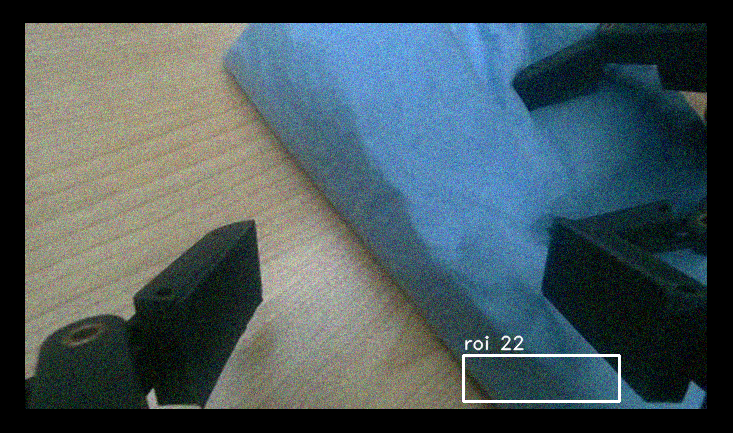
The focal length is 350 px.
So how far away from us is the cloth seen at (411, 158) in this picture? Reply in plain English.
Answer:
I'd estimate 4.6 in.
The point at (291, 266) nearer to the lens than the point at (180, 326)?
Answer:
No
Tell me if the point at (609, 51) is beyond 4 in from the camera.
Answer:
Yes
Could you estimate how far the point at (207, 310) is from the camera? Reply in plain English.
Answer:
The depth is 2.7 in.
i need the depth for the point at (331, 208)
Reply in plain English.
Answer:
5.8 in from the camera.
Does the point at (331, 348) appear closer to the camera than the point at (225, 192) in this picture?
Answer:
Yes
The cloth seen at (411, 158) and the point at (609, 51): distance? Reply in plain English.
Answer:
Close to 4.9 in.
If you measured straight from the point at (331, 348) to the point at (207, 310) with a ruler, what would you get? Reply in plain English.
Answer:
About 2.4 in, straight-line.
